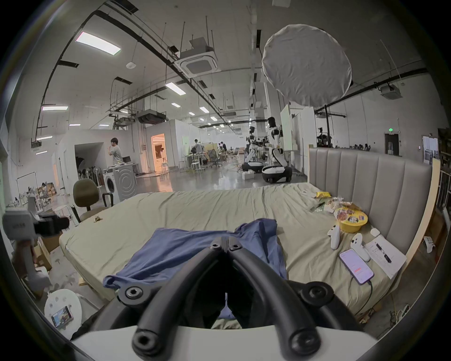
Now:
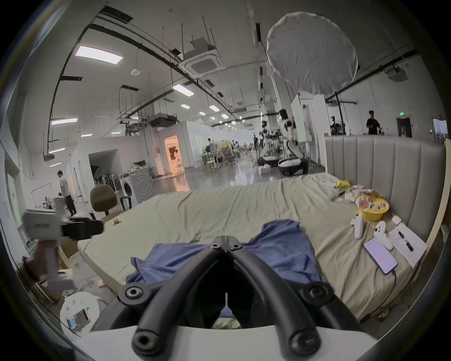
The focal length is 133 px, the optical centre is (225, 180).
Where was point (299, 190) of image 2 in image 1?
[279, 198]
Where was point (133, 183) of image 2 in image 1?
[116, 180]
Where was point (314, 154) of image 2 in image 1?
[299, 163]
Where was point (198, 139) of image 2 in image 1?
[185, 139]
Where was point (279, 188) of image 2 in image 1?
[260, 195]
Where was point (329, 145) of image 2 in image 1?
[313, 156]
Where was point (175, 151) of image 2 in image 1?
[161, 149]
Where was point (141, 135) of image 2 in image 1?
[128, 130]
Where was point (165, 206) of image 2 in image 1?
[147, 205]
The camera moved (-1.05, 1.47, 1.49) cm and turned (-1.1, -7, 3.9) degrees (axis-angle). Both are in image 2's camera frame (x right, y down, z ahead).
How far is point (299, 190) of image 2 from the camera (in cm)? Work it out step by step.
In image 1: (279, 198)
Lens distortion: too large to triangulate
Depth by eye ≈ 83.8 cm
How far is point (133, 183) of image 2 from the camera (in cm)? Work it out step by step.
In image 1: (116, 180)
Lens distortion: too large to triangulate
Depth by eye ≈ 238.8 cm
